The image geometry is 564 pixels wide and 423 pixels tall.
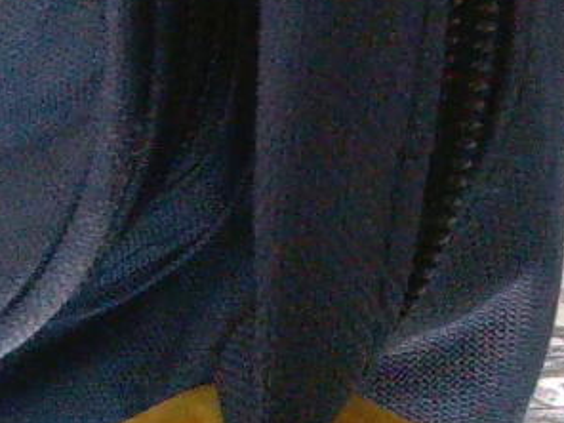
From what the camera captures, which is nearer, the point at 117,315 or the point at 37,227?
the point at 37,227

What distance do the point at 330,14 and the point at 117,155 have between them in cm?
4.0

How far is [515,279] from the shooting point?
0.12 metres

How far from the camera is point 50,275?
0.363 ft

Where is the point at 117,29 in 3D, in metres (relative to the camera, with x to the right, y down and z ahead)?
(-0.021, -0.023, 0.093)

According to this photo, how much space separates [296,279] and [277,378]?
0.035 feet

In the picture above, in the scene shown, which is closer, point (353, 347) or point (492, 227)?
point (353, 347)

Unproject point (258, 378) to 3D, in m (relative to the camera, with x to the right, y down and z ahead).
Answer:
(-0.003, 0.018, 0.082)

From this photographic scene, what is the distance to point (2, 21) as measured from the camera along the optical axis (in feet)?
0.36

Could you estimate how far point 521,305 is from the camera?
12.2 centimetres

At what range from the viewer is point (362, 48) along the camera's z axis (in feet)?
0.25

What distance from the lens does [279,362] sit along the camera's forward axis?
0.08 m

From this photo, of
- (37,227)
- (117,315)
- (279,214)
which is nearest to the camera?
(279,214)

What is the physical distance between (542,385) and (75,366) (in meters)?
0.09

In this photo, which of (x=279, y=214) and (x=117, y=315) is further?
(x=117, y=315)

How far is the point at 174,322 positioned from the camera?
0.427 ft

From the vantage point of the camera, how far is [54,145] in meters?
0.11

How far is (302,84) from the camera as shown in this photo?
0.246ft

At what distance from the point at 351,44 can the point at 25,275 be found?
66 millimetres

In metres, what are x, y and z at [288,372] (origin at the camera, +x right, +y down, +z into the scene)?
(0.001, 0.017, 0.080)

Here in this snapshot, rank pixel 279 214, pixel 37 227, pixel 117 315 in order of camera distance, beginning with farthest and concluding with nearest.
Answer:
pixel 117 315
pixel 37 227
pixel 279 214

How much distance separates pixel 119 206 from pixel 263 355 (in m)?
0.04

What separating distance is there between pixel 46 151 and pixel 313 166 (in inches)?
2.09
